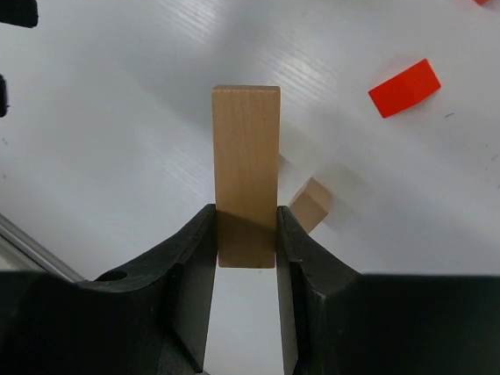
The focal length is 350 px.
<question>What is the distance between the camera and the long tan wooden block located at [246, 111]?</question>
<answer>Estimated at 0.122 m.</answer>
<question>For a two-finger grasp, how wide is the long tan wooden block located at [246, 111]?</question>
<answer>About 0.024 m, judging by the image.</answer>
